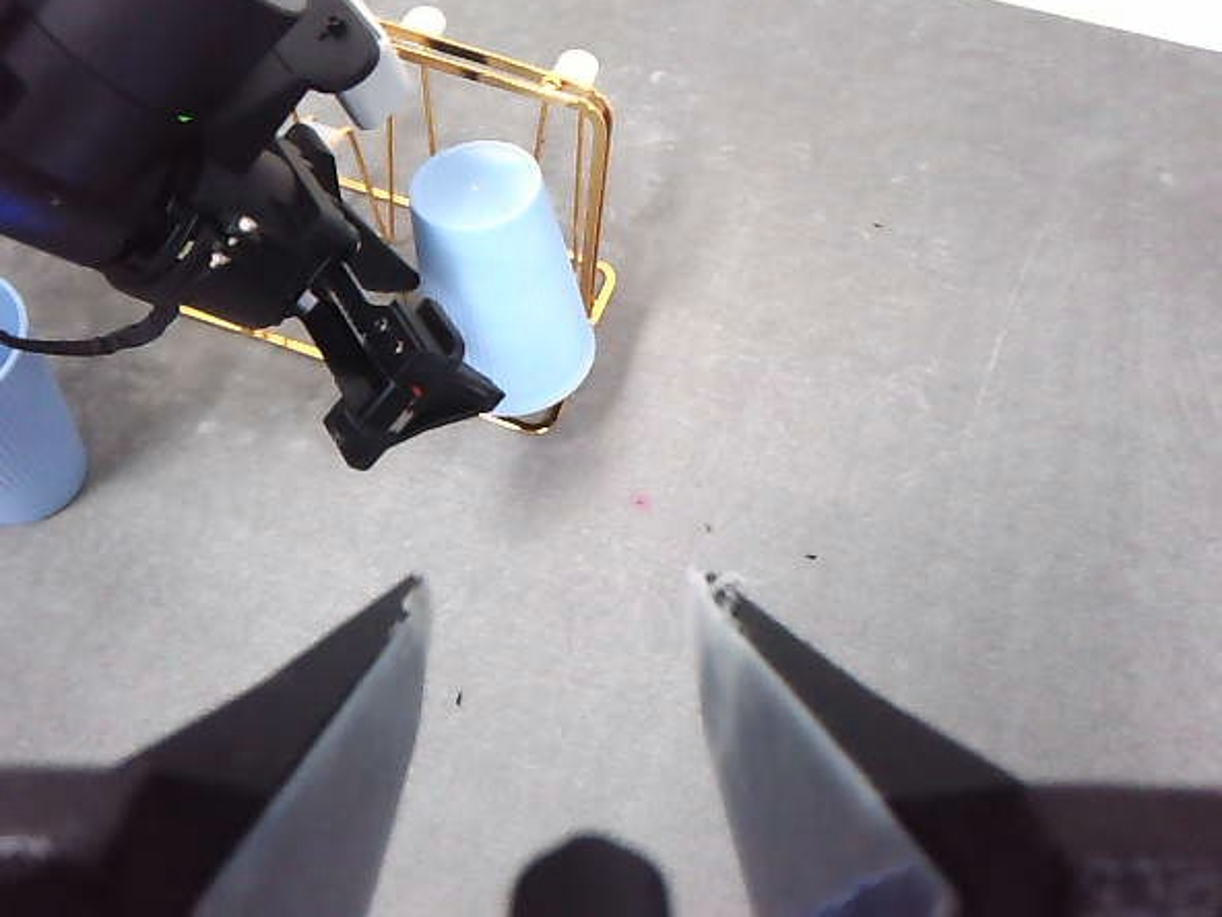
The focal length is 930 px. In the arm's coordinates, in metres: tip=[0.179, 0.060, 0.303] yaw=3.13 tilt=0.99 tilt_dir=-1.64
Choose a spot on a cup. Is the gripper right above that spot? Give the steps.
Cup: pixel (494, 265)
Spot straight below the gripper: (506, 909)
Error right in the image ≈ -0.019 m
Error up in the image ≈ 0.212 m
Image right, in the arm's axes = (cos(yaw), sin(yaw)) = (cos(3.13), sin(3.13)) = (-1.000, 0.012)
Image up, in the arm's axes = (-sin(yaw), cos(yaw)) = (-0.012, -1.000)
Move = error right * image right + error up * image up = -0.019 * (-1.000, 0.012) + 0.212 * (-0.012, -1.000) = (0.016, -0.212) m
Goal = tip + move = (0.179, 0.060) + (0.016, -0.212) = (0.195, -0.152) m
Length of the move = sqrt(0.016^2 + (-0.212)^2) = 0.213 m
Lined up (within 0.02 m)? 0.213 >= 0.02, so no
